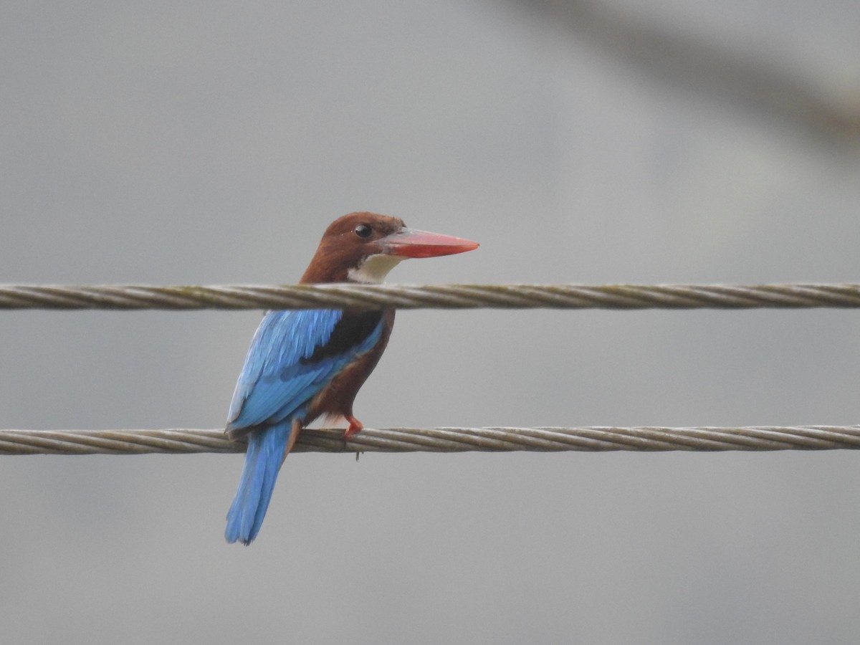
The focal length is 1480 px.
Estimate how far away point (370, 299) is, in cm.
62.8
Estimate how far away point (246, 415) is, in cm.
82.2
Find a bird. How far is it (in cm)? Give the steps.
Location: (317, 356)
Edge pixels: (224, 537), (395, 219)
Size in pixels = √((395 - 224)² + (537 - 219)²) = 361 px
Actual size ≈ 21.5 cm
Depth = focal length × actual size / size in pixels = 1480 × 21.5 / 361 = 88.1 cm
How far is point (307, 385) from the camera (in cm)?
86.2
